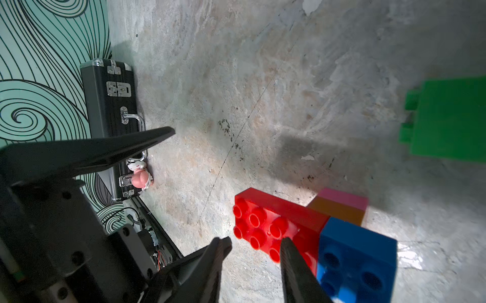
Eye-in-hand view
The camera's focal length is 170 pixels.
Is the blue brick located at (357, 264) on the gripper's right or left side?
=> Should be right.
